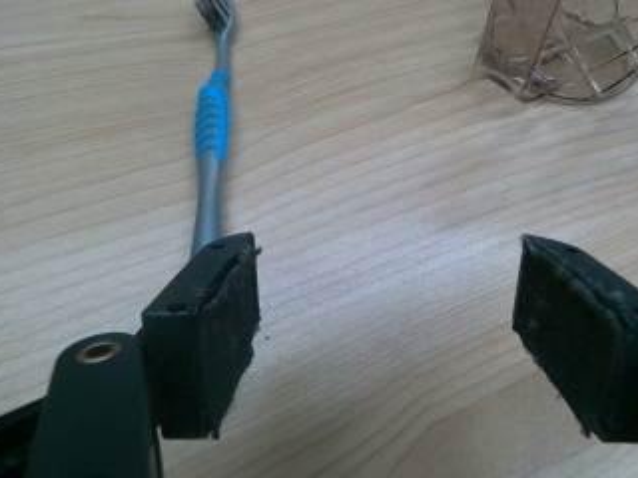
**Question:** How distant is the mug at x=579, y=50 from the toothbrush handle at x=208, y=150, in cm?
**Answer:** 14.0 cm

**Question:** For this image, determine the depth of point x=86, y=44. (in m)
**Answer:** 0.195 m

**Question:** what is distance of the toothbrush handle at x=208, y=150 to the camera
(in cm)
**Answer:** 15.2 cm

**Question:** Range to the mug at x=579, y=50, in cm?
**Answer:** 15.4 cm

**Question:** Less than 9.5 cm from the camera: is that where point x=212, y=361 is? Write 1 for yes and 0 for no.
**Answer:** 1

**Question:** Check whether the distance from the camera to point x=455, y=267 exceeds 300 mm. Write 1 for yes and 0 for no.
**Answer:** 0

